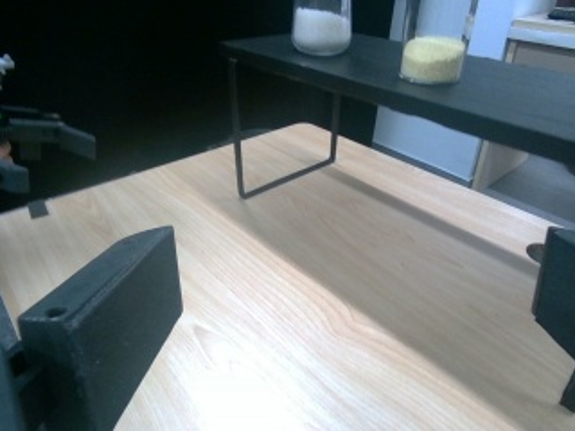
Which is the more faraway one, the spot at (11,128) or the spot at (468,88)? spot at (11,128)
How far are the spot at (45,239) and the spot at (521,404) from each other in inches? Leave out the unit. 24
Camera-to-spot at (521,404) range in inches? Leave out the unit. 13
